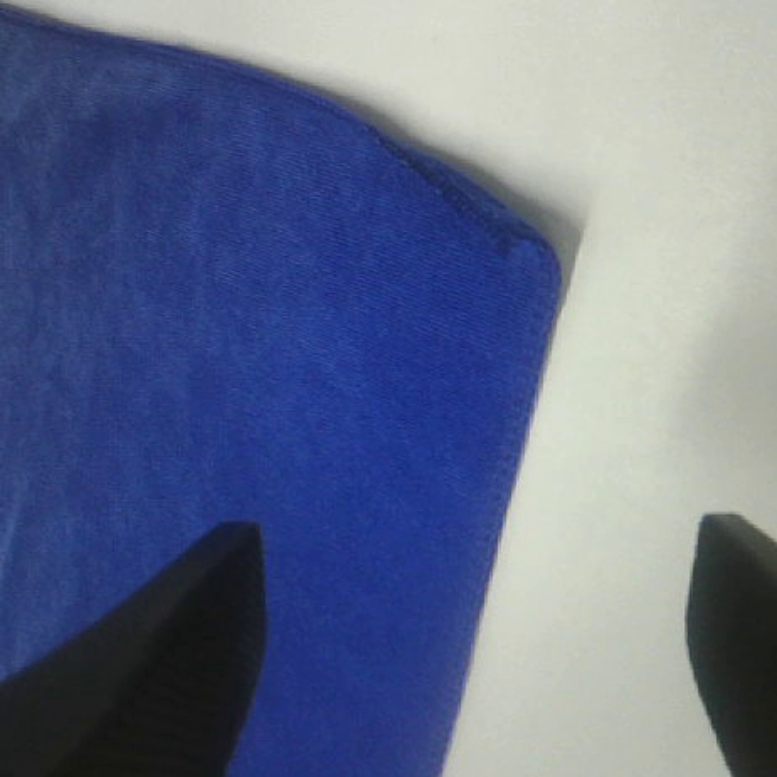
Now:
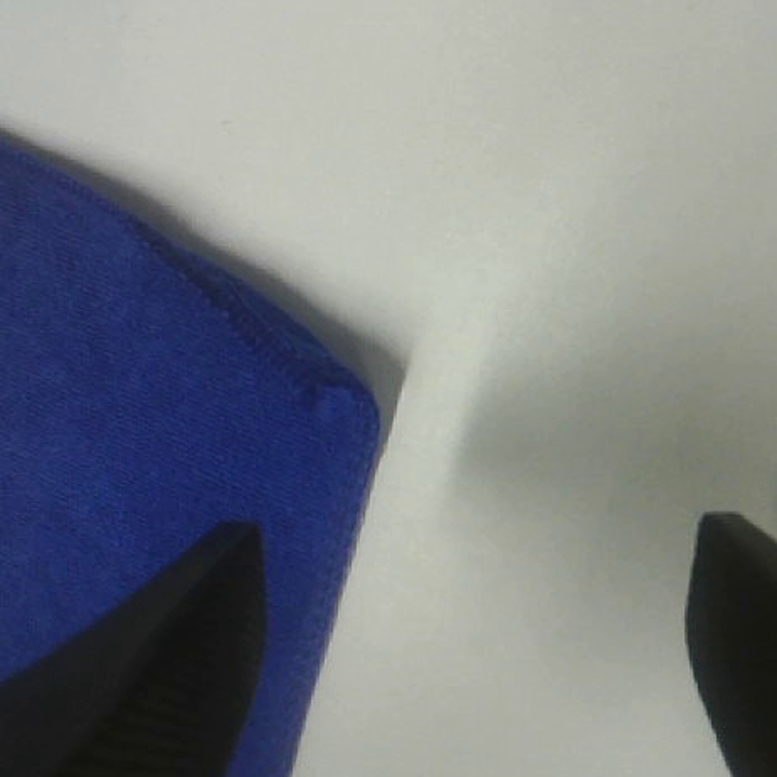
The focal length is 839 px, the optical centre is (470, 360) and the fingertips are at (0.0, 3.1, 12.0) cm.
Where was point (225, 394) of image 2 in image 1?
[437, 263]
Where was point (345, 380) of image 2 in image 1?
[532, 236]
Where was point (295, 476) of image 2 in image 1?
[492, 327]
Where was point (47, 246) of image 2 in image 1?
[301, 156]
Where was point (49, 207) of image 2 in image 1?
[302, 125]
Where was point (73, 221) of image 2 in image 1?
[320, 133]
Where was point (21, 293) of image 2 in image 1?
[282, 196]
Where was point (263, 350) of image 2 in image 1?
[467, 215]
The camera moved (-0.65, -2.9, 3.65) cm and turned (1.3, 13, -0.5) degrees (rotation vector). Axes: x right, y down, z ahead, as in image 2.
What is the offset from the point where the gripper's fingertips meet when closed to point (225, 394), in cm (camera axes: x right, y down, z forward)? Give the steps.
Same point in image 1: (437, 263)
Lens distortion: small
Corrected for the turn = (437, 263) rotated by (-1.3, -13, 0.5) degrees = (242, 278)
Parallax in y = 278 - 394 = -116 px
Pixels from centre = 278 - 360 = -82 px
Depth = (focal length × move down - pixels from centre × move ahead) / parallax = (839 × (-2.9) - (-82) × 3.65) / (-116) = (-2433.1 - (-299.3)) / (-116) = -2133.8 / (-116) = 18.4 cm
Right of the camera = (x - centre x) × depth / focal length = (225 - 470) × 18.4 / 839 = -5.4 cm
Down from the camera = (y - centre y) × depth / focal length = (394 - 360) × 18.4 / 839 = 0.7 cm
Offset = (right, down, depth) - fingertips = (-5.4, 0.7, 18.4) - (0.0, 3.1, 12.0) = (-5.4, -2.4, 6.4) cm
Between the fingers? no
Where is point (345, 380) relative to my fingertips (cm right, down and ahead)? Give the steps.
Same point in image 1: (532, 236)
Lens distortion: small
Corrected for the turn = (532, 236) rotated by (-1.3, -13, 0.5) degrees = (342, 254)
Parallax in y = 254 - 380 = -126 px
Pixels from centre = 254 - 360 = -106 px
Depth = (focal length × move down - pixels from centre × move ahead) / parallax = (839 × (-2.9) - (-106) × 3.65) / (-126) = (-2433.1 - (-386.9)) / (-126) = -2046.2 / (-126) = 16.2 cm
Right of the camera = (x - centre x) × depth / focal length = (345 - 470) × 16.2 / 839 = -2.4 cm
Down from the camera = (y - centre y) × depth / focal length = (380 - 360) × 16.2 / 839 = 0.4 cm
Offset = (right, down, depth) - fingertips = (-2.4, 0.4, 16.2) - (0.0, 3.1, 12.0) = (-2.4, -2.7, 4.2) cm
Between the fingers? no
